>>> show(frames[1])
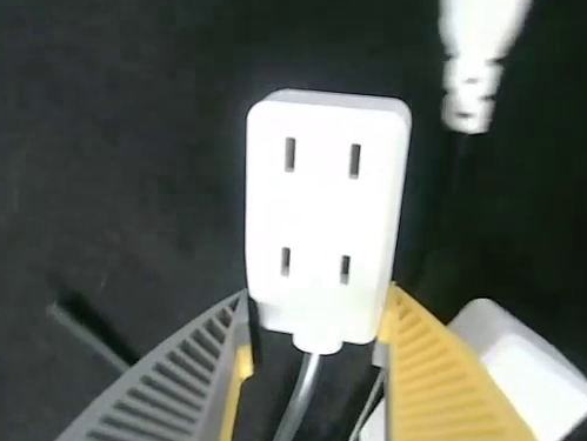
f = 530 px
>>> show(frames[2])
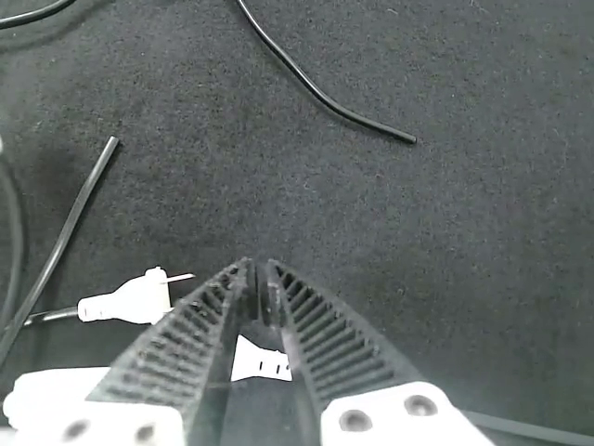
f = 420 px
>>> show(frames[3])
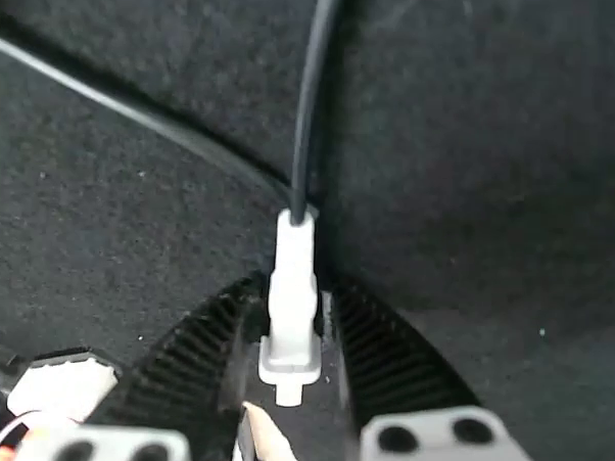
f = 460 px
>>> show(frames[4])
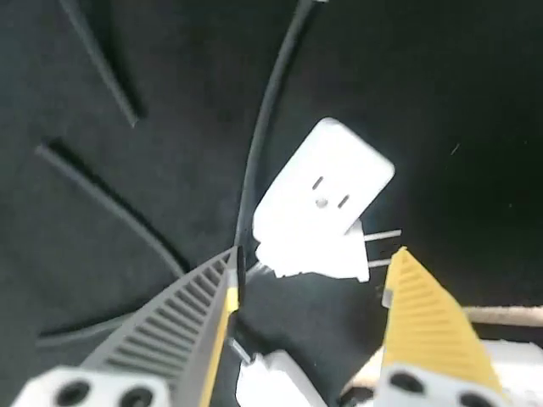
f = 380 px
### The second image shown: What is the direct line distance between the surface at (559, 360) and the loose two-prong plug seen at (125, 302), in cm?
18.8

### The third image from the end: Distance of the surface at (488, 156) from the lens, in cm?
21.0

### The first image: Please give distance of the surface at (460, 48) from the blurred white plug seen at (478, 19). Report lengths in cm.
0.7

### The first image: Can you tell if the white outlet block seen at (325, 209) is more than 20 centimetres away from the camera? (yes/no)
no

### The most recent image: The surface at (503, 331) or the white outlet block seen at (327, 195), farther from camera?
surface at (503, 331)

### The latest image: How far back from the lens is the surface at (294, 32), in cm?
13.7

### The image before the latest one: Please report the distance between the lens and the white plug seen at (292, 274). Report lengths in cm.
10.5

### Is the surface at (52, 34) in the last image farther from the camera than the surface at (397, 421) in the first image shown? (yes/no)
yes

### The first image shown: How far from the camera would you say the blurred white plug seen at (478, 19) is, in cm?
11.3

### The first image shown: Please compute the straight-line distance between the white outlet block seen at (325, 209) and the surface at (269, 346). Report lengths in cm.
5.1

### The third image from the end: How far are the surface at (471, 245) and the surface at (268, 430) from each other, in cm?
12.1

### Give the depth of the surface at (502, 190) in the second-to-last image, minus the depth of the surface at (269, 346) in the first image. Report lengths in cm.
-5.2

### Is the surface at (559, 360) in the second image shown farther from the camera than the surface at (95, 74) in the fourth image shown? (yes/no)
yes

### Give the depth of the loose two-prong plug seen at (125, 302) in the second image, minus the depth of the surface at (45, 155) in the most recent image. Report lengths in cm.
2.6

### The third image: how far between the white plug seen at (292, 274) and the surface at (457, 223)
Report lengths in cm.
3.7

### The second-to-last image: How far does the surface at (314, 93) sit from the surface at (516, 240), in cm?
5.3

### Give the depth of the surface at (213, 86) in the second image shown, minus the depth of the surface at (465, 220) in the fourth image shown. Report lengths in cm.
6.5

